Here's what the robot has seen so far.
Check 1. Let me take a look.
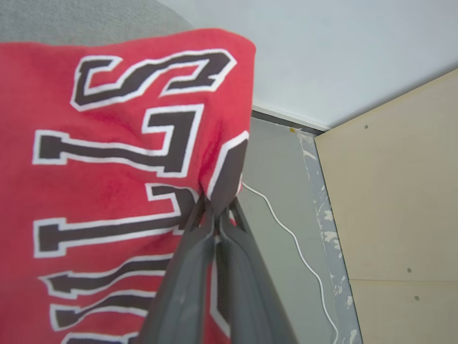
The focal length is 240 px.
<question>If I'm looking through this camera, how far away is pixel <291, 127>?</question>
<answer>96.5 centimetres</answer>
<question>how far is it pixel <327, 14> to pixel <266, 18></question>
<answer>13.2 centimetres</answer>
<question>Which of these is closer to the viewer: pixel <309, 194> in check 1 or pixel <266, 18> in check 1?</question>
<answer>Pixel <266, 18> in check 1</answer>
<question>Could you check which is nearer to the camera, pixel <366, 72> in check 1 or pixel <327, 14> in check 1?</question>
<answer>Pixel <327, 14> in check 1</answer>
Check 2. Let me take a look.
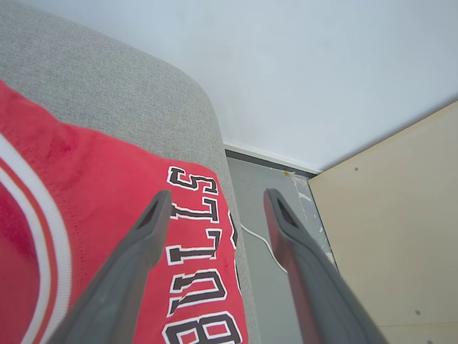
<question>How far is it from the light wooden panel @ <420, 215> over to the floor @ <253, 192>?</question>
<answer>51.6 centimetres</answer>
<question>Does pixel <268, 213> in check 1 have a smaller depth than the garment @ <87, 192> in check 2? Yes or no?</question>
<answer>No</answer>
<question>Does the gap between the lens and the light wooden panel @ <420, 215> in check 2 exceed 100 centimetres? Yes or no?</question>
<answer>No</answer>
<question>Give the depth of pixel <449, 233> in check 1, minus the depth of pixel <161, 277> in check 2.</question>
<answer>47.7 centimetres</answer>
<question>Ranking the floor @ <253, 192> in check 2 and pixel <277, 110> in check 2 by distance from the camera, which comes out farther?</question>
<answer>The floor @ <253, 192> in check 2</answer>
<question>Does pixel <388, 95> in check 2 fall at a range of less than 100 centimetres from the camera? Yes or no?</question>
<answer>Yes</answer>
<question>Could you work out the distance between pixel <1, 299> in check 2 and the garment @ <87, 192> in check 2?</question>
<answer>6.8 centimetres</answer>
